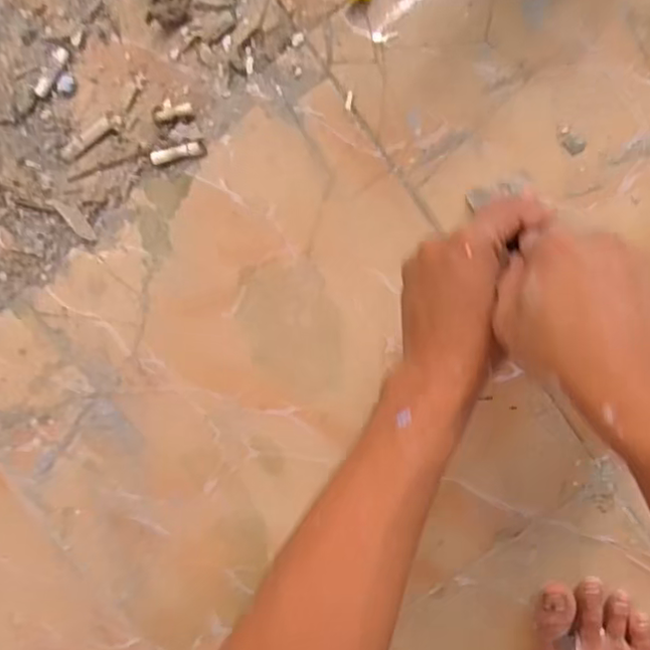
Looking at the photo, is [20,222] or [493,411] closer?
[493,411]

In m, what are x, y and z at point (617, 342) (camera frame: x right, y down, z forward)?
(0.151, 0.008, 0.307)

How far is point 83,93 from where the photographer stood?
1.827 feet

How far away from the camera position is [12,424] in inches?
22.76

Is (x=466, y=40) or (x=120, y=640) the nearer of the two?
(x=466, y=40)

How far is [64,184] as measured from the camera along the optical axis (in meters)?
0.559

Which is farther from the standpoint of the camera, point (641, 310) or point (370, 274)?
point (370, 274)

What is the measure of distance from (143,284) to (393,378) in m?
0.247

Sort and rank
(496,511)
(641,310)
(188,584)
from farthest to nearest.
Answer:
(188,584) > (496,511) > (641,310)

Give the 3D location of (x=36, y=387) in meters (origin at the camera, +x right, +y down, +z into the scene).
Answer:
(-0.228, 0.057, 0.573)

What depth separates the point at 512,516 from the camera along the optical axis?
1.535 ft

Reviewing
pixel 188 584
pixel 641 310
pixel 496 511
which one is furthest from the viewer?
pixel 188 584

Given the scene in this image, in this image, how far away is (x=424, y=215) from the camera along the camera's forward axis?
19.53 inches

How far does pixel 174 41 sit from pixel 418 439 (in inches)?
14.20

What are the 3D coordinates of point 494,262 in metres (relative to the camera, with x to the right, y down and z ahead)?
(0.107, -0.039, 0.394)

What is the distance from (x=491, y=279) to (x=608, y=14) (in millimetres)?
229

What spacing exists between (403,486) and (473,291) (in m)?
0.130

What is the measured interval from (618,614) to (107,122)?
0.551m

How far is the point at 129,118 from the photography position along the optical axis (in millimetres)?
548

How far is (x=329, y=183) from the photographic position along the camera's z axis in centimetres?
51.4

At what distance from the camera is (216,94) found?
535 millimetres

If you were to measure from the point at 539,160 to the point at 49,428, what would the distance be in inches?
17.65

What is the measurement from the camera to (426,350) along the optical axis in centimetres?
39.0
